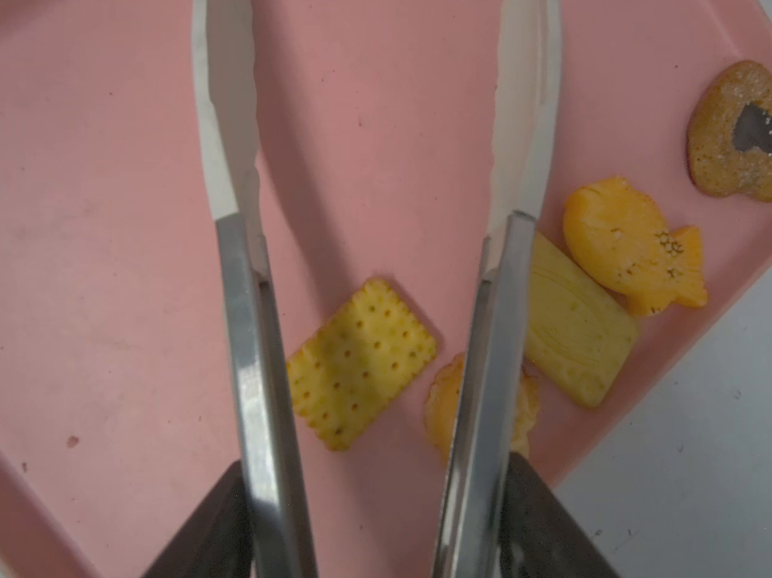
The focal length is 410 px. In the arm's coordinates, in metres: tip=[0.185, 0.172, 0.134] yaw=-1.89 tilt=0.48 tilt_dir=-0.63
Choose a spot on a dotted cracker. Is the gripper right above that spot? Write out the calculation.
Dotted cracker: at (359, 361)
Where the gripper would land: (325, 379)
Error right in the picture ≈ 0.014 m
Error up in the picture ≈ 0.006 m
Picture right, in the arm's axes = (cos(yaw), sin(yaw)) = (cos(-1.89), sin(-1.89)) = (-0.314, -0.949)
Picture up, in the arm's axes = (-sin(yaw), cos(yaw)) = (0.949, -0.314)
Move = error right × picture right + error up × picture up = 0.014 × (-0.314, -0.949) + 0.006 × (0.949, -0.314) = (0.001, -0.015) m
Goal = tip + move = (0.185, 0.172) + (0.001, -0.015) = (0.186, 0.157) m
Distance to move = √(0.001² + (-0.015)²) = 0.015 m
Lined up (within 0.02 m)? 0.015 < 0.02, so yes
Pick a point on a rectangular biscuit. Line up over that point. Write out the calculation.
Rectangular biscuit: at (573, 330)
Where the gripper would land: (325, 379)
Error right in the picture ≈ 0.106 m
Error up in the picture ≈ 0.017 m
Picture right, in the arm's axes = (cos(yaw), sin(yaw)) = (cos(-1.89), sin(-1.89)) = (-0.314, -0.949)
Picture up, in the arm's axes = (-sin(yaw), cos(yaw)) = (0.949, -0.314)
Move = error right × picture right + error up × picture up = 0.106 × (-0.314, -0.949) + 0.017 × (0.949, -0.314) = (-0.017, -0.106) m
Goal = tip + move = (0.185, 0.172) + (-0.017, -0.106) = (0.168, 0.066) m
Distance to move = √((-0.017)² + (-0.106)²) = 0.107 m
Lined up to begin with (within 0.02 m)? 0.107 ≥ 0.02, so no
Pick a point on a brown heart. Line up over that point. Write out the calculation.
Brown heart: at (745, 132)
Where the gripper would land: (325, 379)
Error right in the picture ≈ 0.213 m
Error up in the picture ≈ 0.106 m
Picture right, in the arm's axes = (cos(yaw), sin(yaw)) = (cos(-1.89), sin(-1.89)) = (-0.314, -0.949)
Picture up, in the arm's axes = (-sin(yaw), cos(yaw)) = (0.949, -0.314)
Move = error right × picture right + error up × picture up = 0.213 × (-0.314, -0.949) + 0.106 × (0.949, -0.314) = (0.034, -0.235) m
Goal = tip + move = (0.185, 0.172) + (0.034, -0.235) = (0.219, -0.063) m
Distance to move = √(0.034² + (-0.235)²) = 0.237 m
Lined up to begin with (within 0.02 m)? 0.237 ≥ 0.02, so no
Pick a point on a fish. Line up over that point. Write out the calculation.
Fish: at (631, 241)
Where the gripper would land: (325, 379)
Error right in the picture ≈ 0.132 m
Error up in the picture ≈ 0.053 m
Picture right, in the arm's axes = (cos(yaw), sin(yaw)) = (cos(-1.89), sin(-1.89)) = (-0.314, -0.949)
Picture up, in the arm's axes = (-sin(yaw), cos(yaw)) = (0.949, -0.314)
Move = error right × picture right + error up × picture up = 0.132 × (-0.314, -0.949) + 0.053 × (0.949, -0.314) = (0.009, -0.142) m
Goal = tip + move = (0.185, 0.172) + (0.009, -0.142) = (0.194, 0.030) m
Distance to move = √(0.009² + (-0.142)²) = 0.142 m
Lined up to begin with (within 0.02 m)? 0.142 ≥ 0.02, so no
